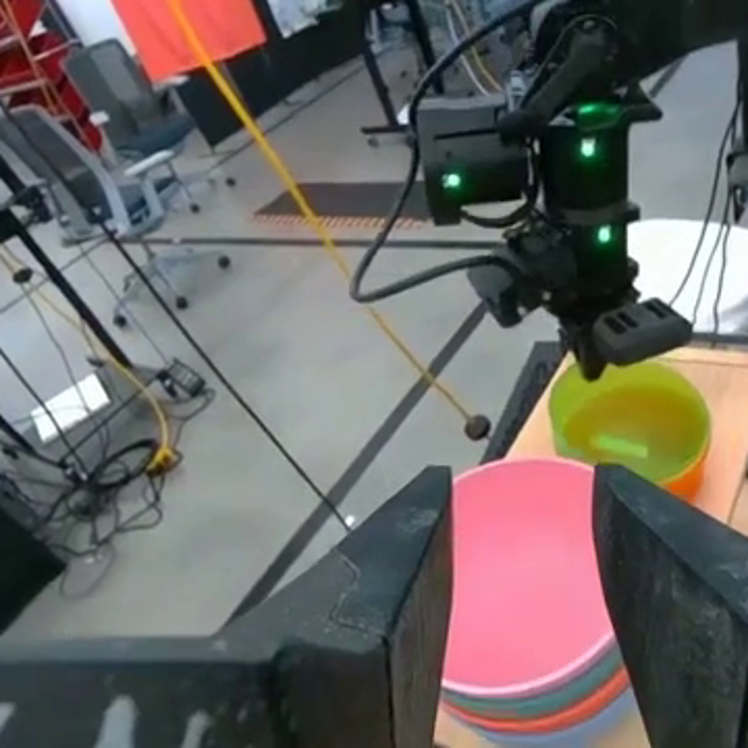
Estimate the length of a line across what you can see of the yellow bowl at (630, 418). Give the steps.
Real size ≈ 13.1 cm
Opposite edges: (552, 389), (709, 444)
Size in the image = √((709 − 552)² + (444 − 389)²) = 166 px
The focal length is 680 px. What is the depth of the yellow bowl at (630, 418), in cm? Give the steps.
Depth = focal length × real size ÷ size in the image = 680 × 13.1 ÷ 166 = 53.7 cm
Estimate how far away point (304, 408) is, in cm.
252.7
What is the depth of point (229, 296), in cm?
344.1
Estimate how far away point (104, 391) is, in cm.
273.3
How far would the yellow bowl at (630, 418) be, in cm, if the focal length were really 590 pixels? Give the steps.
Depth = focal length × real size ÷ size in the image = 590 × 13.1 ÷ 166 = 46.6 cm
